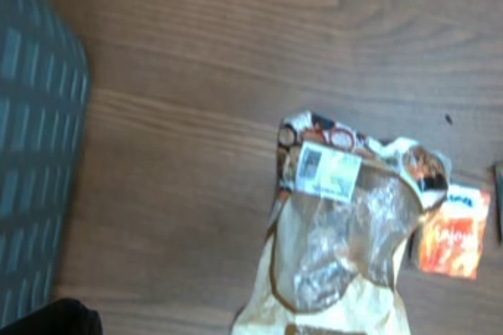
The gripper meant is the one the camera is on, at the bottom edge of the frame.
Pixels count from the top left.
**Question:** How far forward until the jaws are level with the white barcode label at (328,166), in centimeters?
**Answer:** 26.7 centimeters

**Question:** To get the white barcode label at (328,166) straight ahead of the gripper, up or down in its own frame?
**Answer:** down

